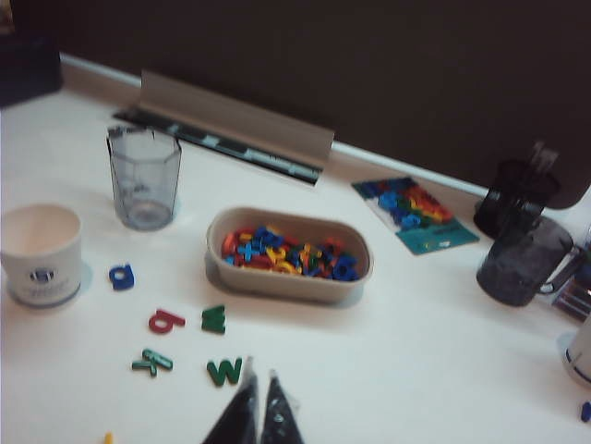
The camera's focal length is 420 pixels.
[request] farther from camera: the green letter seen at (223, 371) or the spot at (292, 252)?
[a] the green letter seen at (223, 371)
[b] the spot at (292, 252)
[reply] b
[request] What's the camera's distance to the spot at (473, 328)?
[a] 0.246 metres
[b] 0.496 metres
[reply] b
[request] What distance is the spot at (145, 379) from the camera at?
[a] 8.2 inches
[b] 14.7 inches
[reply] b
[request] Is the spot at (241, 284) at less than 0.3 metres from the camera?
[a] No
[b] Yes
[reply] a
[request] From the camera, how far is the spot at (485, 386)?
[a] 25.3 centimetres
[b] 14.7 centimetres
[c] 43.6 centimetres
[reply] c
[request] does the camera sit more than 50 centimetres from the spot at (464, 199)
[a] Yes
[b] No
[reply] a
